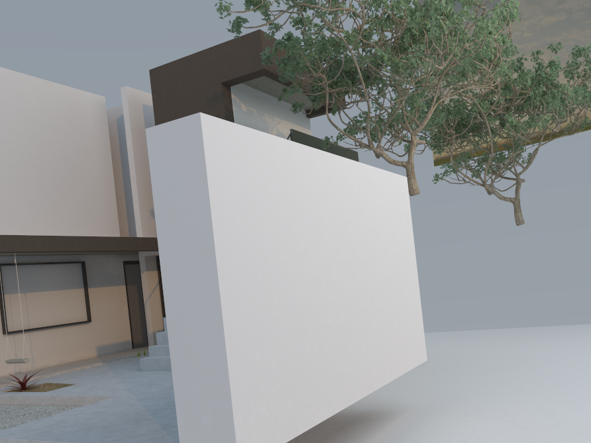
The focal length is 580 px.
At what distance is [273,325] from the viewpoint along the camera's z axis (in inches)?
169

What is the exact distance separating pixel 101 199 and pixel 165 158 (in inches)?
379

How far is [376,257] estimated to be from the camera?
630 centimetres

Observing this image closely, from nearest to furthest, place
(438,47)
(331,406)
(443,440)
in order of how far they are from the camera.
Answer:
1. (331,406)
2. (443,440)
3. (438,47)

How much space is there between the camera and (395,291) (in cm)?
666

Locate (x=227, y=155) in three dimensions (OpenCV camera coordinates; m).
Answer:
(-0.47, -0.45, 4.12)

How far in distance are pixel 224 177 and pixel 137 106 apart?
33.0 feet

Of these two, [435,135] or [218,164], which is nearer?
[218,164]

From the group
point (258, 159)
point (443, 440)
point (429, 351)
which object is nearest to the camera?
point (258, 159)

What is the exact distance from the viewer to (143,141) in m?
13.4

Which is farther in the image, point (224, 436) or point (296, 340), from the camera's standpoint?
point (296, 340)

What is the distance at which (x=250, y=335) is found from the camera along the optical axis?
158 inches

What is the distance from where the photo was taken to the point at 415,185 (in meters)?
9.52

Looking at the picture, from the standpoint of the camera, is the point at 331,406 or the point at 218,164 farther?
the point at 331,406

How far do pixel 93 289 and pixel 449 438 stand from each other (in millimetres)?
8819

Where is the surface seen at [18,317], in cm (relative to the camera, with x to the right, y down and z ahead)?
(-517, 179, 1078)

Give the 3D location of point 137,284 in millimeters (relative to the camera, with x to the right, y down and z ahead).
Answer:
(-3715, 1477, 13654)

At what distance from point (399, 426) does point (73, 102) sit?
9.91 m

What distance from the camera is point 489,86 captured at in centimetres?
1393

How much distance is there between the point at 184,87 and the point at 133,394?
718 cm

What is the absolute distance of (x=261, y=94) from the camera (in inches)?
504

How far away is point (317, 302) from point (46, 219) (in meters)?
8.53

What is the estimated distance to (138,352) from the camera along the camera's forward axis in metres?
11.3
